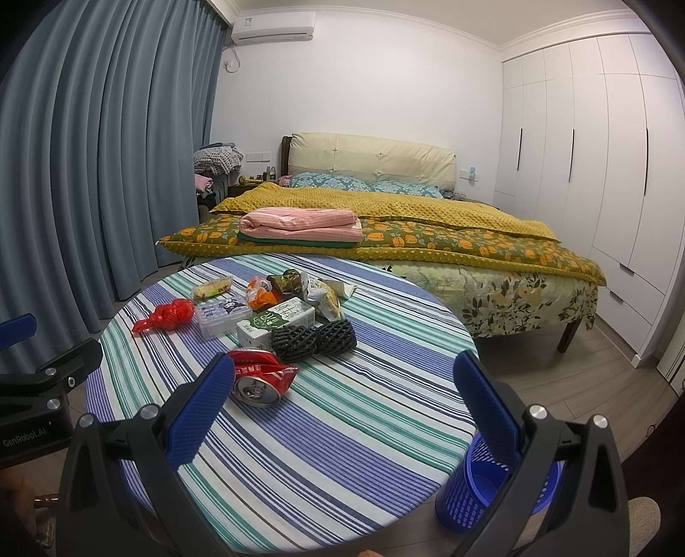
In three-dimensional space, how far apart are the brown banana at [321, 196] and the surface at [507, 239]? I don't see a brown banana.
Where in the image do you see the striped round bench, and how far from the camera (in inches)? [343, 463], 8.6 inches
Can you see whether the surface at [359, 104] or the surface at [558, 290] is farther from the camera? The surface at [359, 104]
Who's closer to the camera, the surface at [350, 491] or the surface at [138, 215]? The surface at [350, 491]
